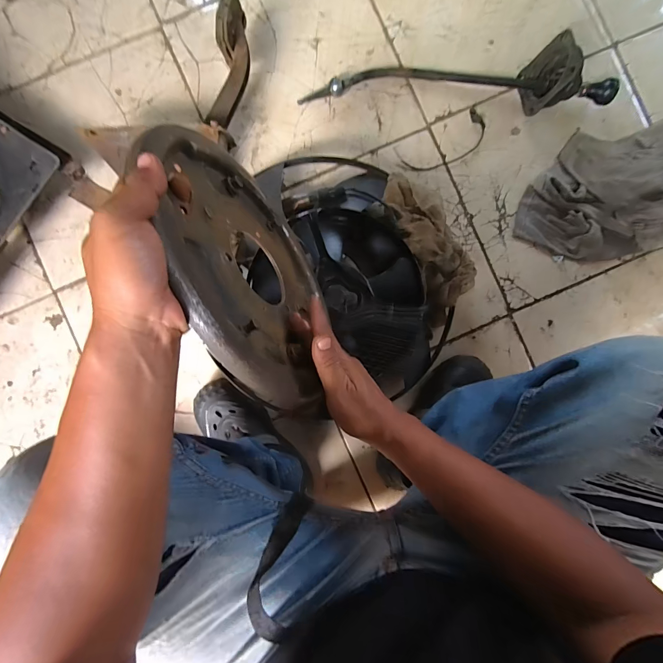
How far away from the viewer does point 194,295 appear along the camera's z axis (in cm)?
23.8

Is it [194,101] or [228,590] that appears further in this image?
[194,101]

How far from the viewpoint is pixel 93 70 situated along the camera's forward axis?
63.8 cm

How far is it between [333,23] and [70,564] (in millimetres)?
854

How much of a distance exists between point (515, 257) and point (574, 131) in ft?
0.851

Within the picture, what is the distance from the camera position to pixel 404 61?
636mm

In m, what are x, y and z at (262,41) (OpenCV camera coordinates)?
(-0.130, -0.548, 0.638)

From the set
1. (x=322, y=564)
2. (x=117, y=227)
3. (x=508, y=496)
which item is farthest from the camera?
(x=322, y=564)

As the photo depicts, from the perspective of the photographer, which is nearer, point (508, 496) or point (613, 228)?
point (508, 496)

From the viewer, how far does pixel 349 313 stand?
0.528 metres

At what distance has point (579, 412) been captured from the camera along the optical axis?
31.2cm

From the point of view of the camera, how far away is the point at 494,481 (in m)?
0.280

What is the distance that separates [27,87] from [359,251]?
0.694m

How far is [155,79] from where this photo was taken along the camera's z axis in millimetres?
641

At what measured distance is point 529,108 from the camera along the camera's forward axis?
2.056 ft

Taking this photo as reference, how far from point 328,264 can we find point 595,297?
0.532 m

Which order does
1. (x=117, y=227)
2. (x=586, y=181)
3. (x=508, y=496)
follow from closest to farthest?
(x=117, y=227), (x=508, y=496), (x=586, y=181)

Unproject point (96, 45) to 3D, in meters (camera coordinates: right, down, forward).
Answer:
(-0.443, -0.540, 0.636)

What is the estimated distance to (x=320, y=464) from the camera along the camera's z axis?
65.9 cm

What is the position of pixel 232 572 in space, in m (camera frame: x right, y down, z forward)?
(-0.087, 0.214, 0.299)

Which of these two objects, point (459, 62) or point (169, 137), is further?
point (459, 62)

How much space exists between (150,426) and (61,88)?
0.775 meters

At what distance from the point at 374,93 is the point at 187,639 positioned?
819mm
